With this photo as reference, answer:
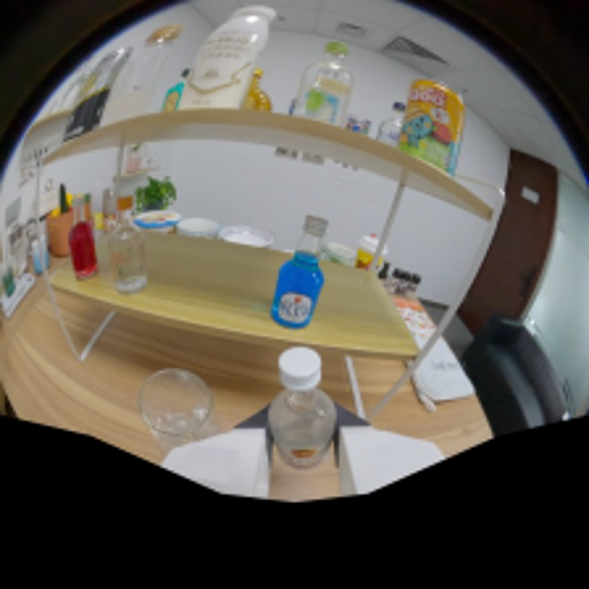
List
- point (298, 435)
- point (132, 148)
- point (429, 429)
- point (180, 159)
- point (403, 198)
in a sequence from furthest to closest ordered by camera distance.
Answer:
point (403, 198) → point (180, 159) → point (132, 148) → point (429, 429) → point (298, 435)

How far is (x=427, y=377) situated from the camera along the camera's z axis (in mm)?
382

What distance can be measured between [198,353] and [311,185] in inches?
70.25

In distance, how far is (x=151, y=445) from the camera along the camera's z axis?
0.196 m

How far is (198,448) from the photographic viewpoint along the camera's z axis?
0.072m

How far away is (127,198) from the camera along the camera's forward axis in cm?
15.0

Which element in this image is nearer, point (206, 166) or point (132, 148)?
point (132, 148)

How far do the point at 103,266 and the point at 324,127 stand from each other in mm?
293

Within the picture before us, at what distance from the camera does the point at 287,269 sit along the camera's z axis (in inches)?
7.46

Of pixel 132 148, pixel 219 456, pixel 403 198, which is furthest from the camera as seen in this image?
pixel 403 198

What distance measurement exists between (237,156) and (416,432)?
6.667 ft

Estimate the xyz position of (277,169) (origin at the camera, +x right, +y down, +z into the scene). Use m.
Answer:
(-0.142, -1.047, 1.693)

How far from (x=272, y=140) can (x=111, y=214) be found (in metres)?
0.622

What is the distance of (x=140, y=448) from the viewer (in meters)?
0.185

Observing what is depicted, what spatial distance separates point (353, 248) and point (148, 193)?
1.774 meters

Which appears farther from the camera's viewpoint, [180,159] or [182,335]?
[180,159]

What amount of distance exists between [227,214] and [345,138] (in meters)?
1.991

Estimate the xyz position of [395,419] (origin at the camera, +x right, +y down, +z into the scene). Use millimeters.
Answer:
(168, 205, 315)

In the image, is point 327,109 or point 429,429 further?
point 429,429

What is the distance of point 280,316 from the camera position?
206 mm

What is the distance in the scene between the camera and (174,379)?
0.557ft

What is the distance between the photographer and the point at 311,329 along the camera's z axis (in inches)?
8.53

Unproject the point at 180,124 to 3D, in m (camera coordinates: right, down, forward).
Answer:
(-0.078, -0.116, 0.107)
